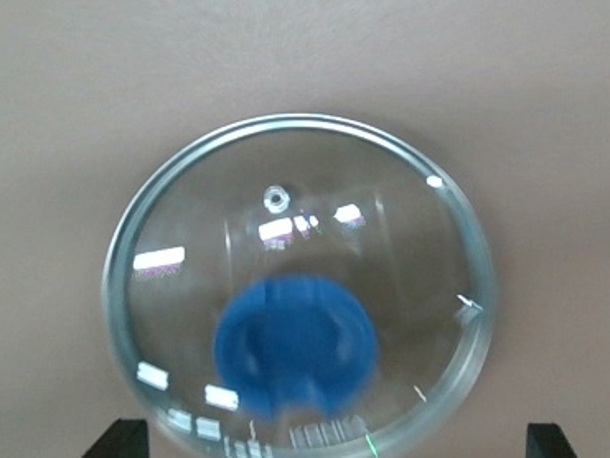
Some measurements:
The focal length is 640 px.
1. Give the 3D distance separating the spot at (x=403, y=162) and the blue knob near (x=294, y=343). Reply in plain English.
It comes to 92 mm.
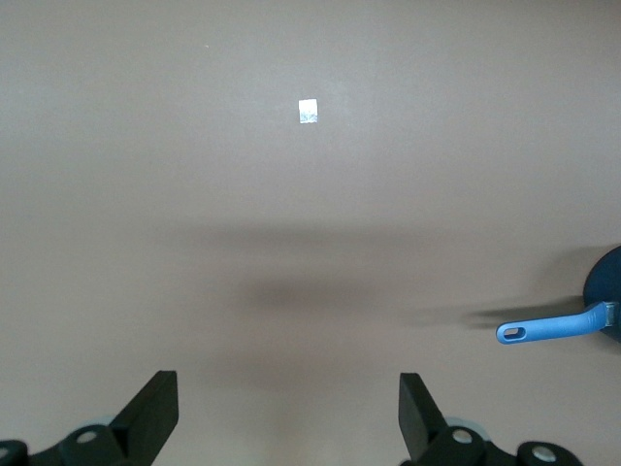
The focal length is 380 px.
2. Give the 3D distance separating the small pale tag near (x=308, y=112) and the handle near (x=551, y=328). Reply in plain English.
It comes to 432 mm.
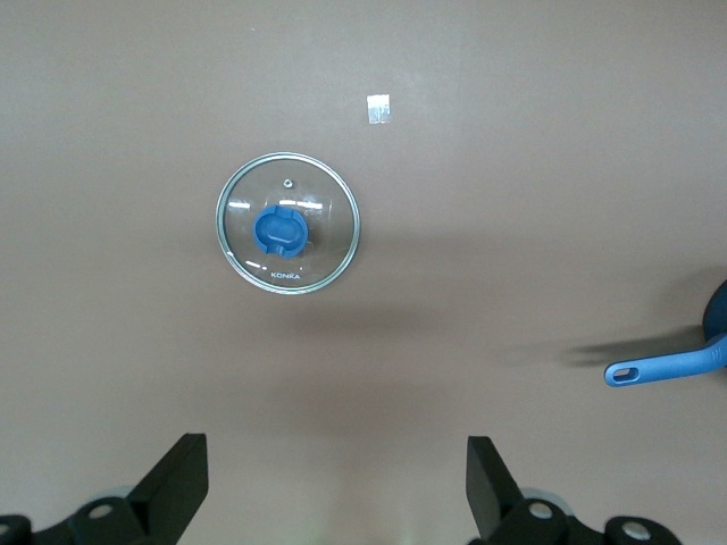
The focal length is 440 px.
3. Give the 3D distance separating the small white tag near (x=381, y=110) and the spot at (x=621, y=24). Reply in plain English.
It comes to 278 mm.
